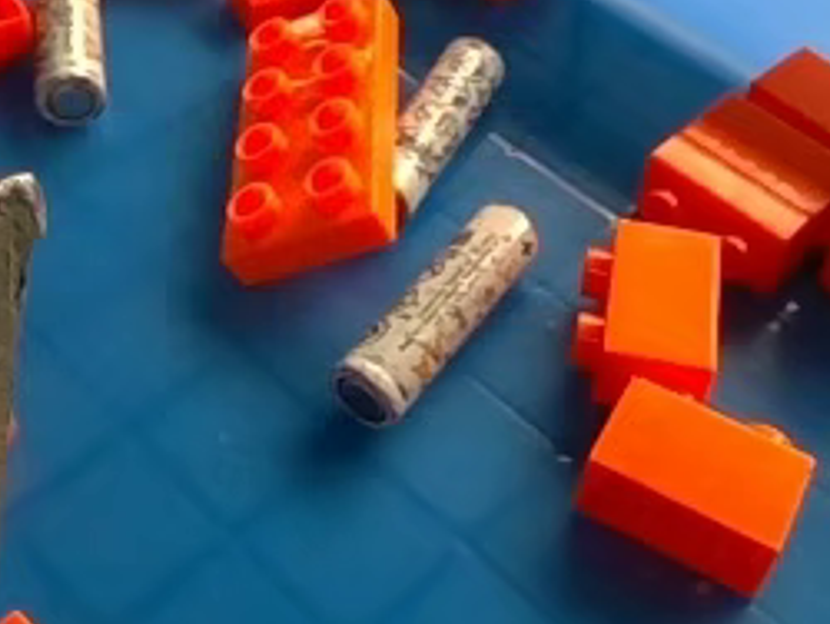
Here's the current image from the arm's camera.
**The battery located at (426, 326) stays put; if you carried the orange brick located at (692, 482) there, would you move it right or left across the image?**
Left.

**For reaching the orange brick located at (692, 482), does the battery located at (426, 326) go up or down in the picture?**
Down.

**Is the orange brick located at (692, 482) broader than 2 inches?**
No.

